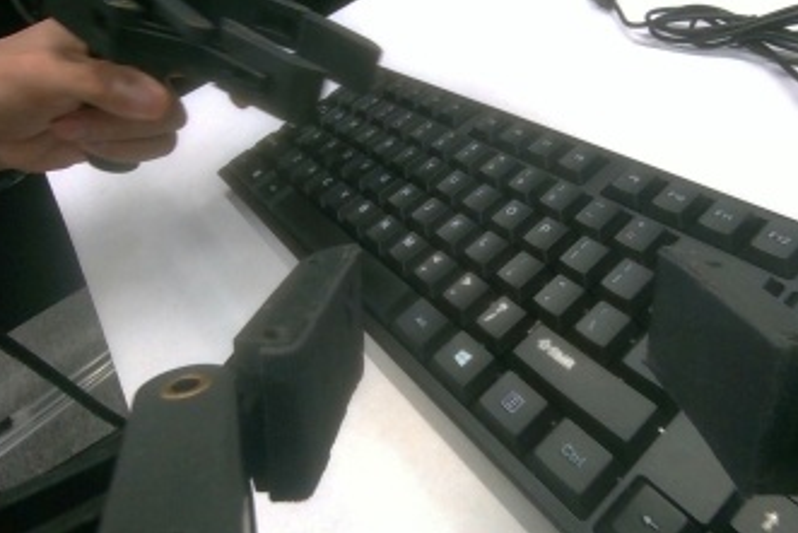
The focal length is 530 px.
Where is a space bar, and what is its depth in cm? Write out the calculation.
Pixel: (587, 387)
Endpoints: (524, 341), (640, 428)
Span in pixels = √((640 − 524)² + (428 − 341)²) = 145 px
Actual span ≈ 4.3 cm
Depth = focal length × actual span ÷ span in pixels = 530 × 4.3 ÷ 145 = 15.7 cm
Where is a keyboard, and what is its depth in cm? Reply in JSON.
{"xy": [512, 223], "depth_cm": 21.1}
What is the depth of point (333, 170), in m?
0.28
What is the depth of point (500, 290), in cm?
19.5
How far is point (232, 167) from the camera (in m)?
0.32
